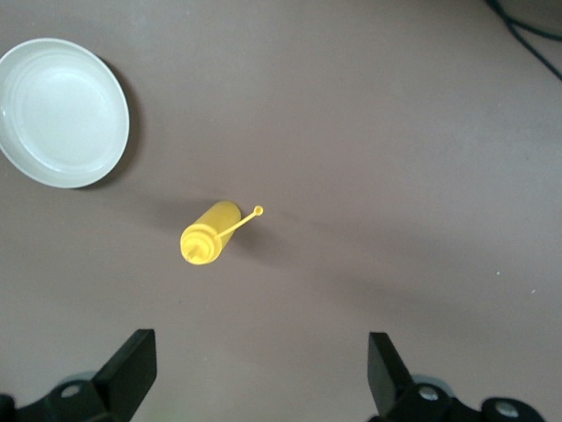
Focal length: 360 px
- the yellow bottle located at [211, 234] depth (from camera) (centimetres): 41
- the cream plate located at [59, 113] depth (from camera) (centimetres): 52
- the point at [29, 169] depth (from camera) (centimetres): 53
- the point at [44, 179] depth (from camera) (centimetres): 53
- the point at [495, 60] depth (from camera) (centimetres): 47
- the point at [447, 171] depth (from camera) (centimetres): 51
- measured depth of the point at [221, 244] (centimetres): 42
